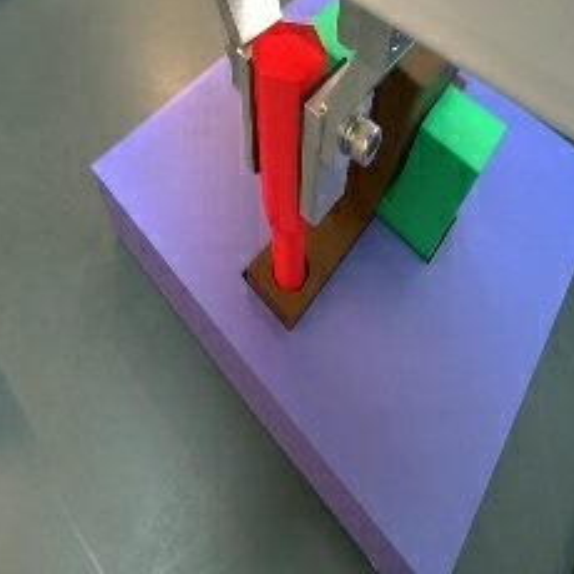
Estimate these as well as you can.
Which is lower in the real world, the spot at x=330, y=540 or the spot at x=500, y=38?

The spot at x=330, y=540 is lower.

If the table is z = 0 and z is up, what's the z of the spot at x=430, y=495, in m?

It's 0.055 metres up.

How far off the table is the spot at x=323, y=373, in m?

Its height is 0.055 metres.

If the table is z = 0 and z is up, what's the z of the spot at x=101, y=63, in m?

It's 0.000 metres up.

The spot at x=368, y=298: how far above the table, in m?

Its height is 0.055 metres.

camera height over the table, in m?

It's 0.232 metres up.

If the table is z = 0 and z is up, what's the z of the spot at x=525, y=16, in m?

It's 0.199 metres up.

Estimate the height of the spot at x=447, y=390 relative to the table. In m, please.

Its height is 0.055 metres.

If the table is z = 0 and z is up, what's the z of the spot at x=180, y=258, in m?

Its height is 0.054 metres.

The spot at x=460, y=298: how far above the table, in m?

Its height is 0.055 metres.

